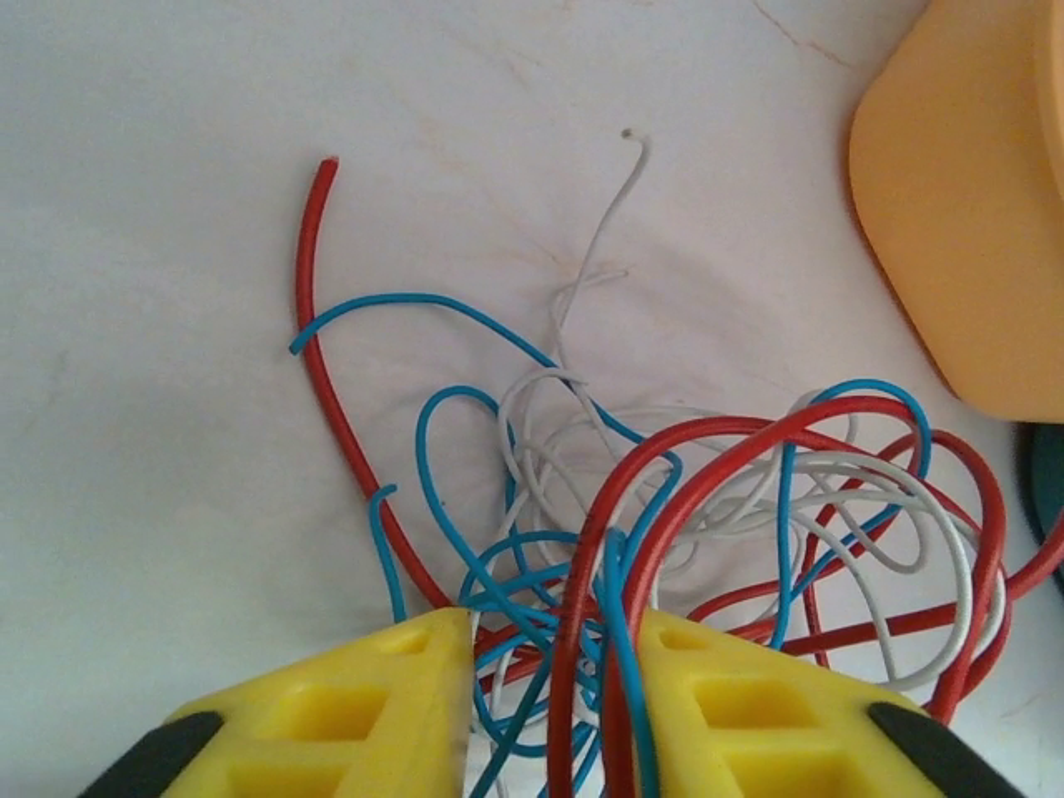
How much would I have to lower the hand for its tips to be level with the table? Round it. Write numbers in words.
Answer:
Five centimetres
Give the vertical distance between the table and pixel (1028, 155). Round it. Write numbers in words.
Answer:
Six centimetres
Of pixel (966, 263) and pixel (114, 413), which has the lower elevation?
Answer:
Pixel (114, 413)
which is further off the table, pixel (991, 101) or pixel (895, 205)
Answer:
Pixel (991, 101)
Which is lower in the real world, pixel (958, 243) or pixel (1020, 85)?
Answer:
Pixel (958, 243)
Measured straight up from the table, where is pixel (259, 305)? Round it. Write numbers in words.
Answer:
Zero centimetres
